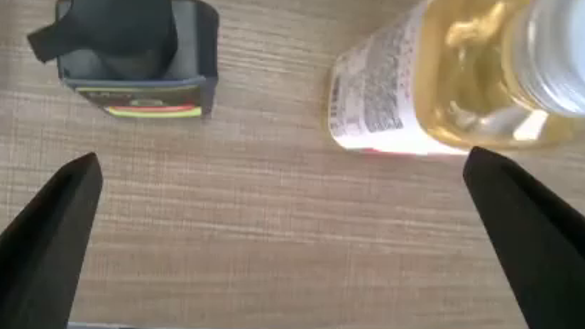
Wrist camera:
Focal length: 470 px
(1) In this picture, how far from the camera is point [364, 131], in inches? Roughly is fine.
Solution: around 9 inches
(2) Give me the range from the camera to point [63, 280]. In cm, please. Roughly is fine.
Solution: around 9 centimeters
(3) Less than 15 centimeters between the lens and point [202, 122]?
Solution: no
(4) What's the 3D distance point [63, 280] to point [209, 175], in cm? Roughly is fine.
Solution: around 20 centimeters
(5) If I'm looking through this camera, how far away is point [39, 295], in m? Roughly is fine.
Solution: around 0.08 meters
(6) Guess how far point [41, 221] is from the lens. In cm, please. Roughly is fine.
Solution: around 9 centimeters
